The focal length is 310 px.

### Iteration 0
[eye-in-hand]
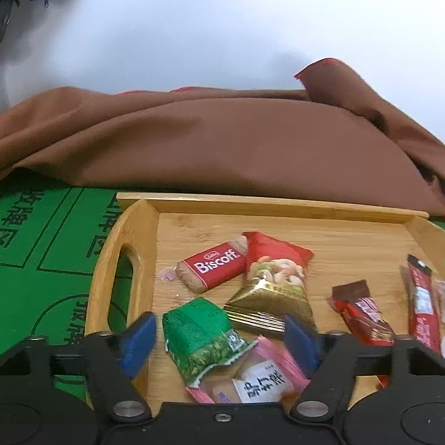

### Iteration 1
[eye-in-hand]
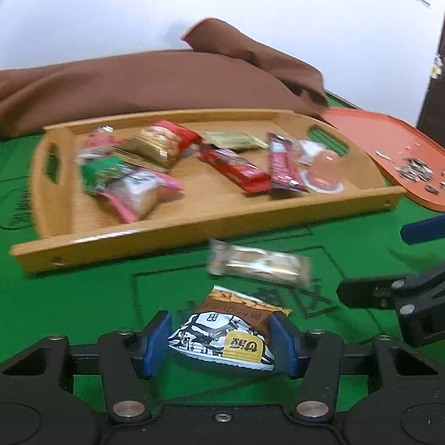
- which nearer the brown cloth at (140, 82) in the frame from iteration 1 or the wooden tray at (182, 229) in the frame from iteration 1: the wooden tray
